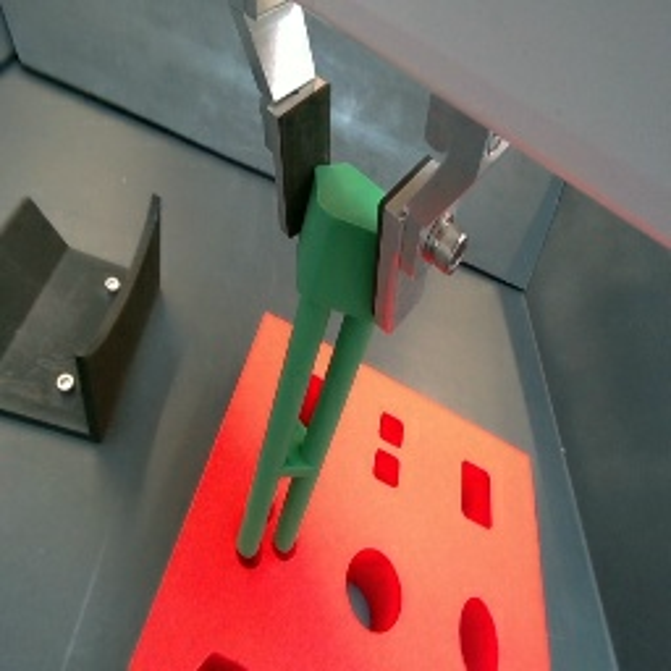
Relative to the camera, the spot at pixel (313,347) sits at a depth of 15.0 centimeters.
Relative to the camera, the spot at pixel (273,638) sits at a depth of 21.1 centimeters.
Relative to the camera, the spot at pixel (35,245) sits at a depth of 31.4 centimeters.
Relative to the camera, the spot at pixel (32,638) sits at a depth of 22.1 centimeters.
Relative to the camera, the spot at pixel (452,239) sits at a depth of 10.6 centimeters.
